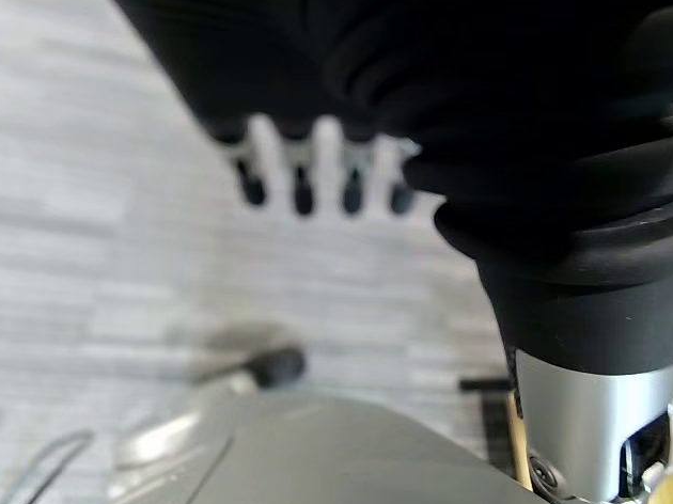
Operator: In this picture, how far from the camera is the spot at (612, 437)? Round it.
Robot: Approx. 9 cm.
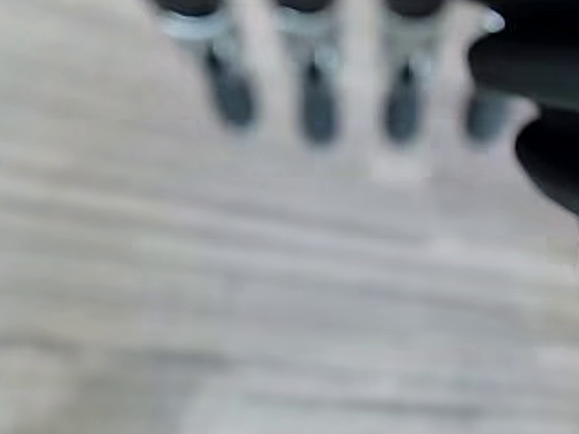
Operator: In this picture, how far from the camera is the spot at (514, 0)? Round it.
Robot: Approx. 8 cm.
